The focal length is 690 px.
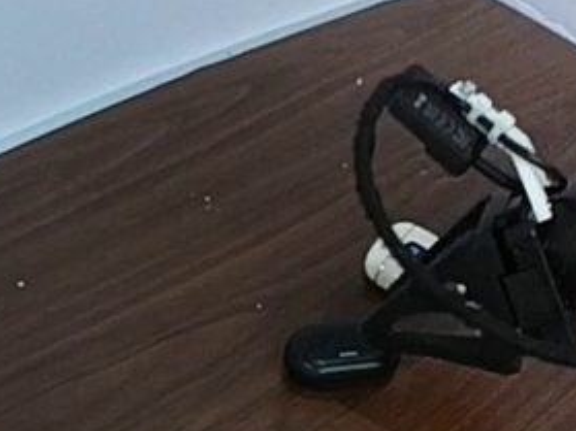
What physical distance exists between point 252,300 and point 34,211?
0.175m

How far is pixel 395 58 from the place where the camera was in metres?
0.644

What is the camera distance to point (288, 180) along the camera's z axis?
0.512 m

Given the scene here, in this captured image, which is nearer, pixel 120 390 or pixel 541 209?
pixel 541 209

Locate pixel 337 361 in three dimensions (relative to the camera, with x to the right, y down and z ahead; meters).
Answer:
(0.028, 0.080, 0.377)

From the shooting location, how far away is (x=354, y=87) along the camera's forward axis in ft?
1.985

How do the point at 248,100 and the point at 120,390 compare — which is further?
the point at 248,100

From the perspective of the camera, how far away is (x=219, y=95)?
0.583 m

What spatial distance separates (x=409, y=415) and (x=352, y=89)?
1.033ft

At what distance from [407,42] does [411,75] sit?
376 millimetres

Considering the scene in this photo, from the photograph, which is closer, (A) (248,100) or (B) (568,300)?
(B) (568,300)

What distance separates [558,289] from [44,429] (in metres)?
0.276

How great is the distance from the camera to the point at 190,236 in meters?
0.466

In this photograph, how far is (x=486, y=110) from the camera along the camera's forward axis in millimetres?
316

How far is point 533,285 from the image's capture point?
0.296 m

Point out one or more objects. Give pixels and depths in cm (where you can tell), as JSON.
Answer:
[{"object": "white case", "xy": [382, 267]}, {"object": "black case", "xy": [339, 355], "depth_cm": 37.9}]

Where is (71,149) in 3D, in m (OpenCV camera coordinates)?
(-0.169, -0.053, 0.524)

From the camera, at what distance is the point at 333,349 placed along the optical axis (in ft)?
1.250
